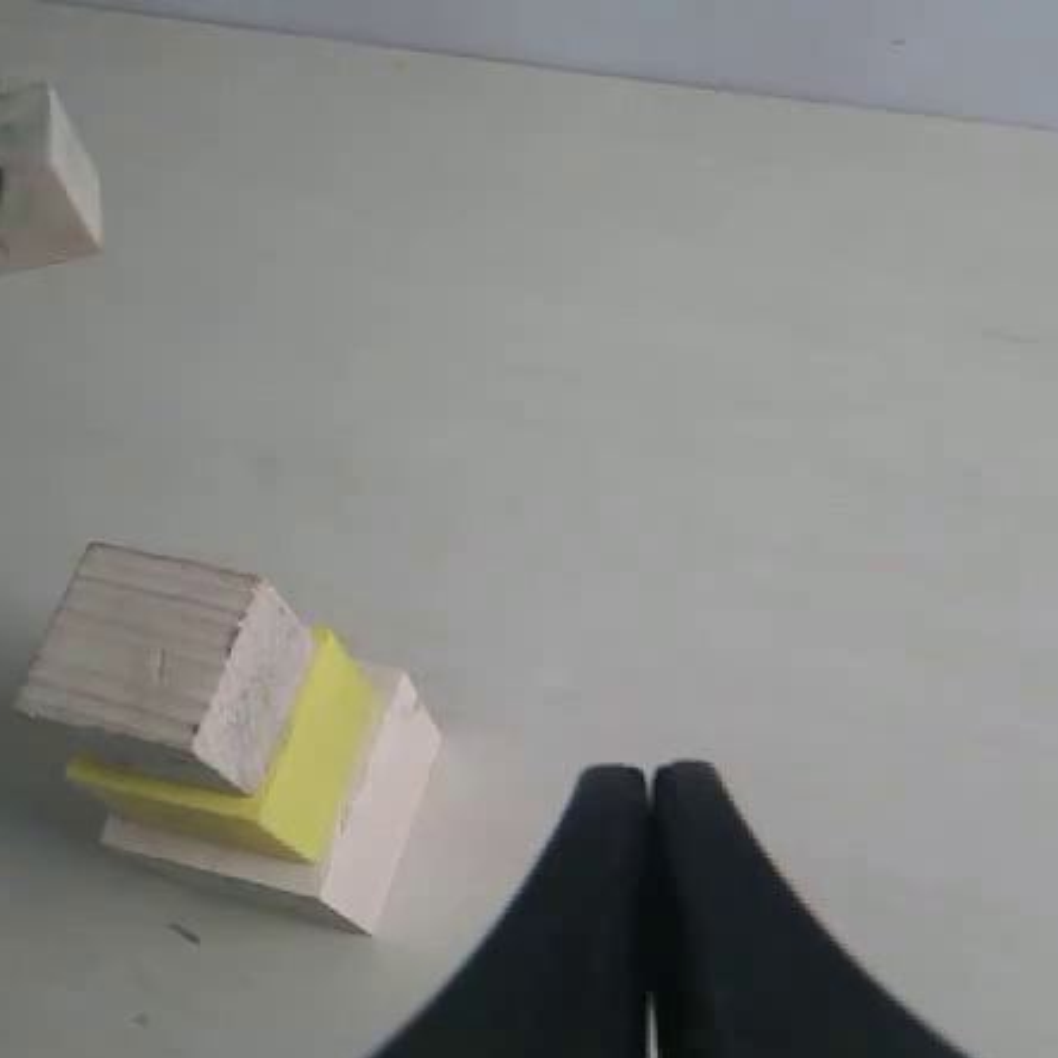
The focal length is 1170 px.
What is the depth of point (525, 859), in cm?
46.1
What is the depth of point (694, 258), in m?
0.601
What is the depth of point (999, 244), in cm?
59.9
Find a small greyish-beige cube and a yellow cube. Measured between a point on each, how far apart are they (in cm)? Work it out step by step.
Small greyish-beige cube: at (175, 661), depth ≈ 30.3 cm
Yellow cube: at (287, 820), depth ≈ 35.6 cm
Gap in the image plane ≈ 5.6 cm
Depth gap = 35.6 - 30.3 = 5.3 cm
Straight-line distance = √(gap in the image plane² + depth gap²) = √(5.6² + 5.3²) = 7.7 cm
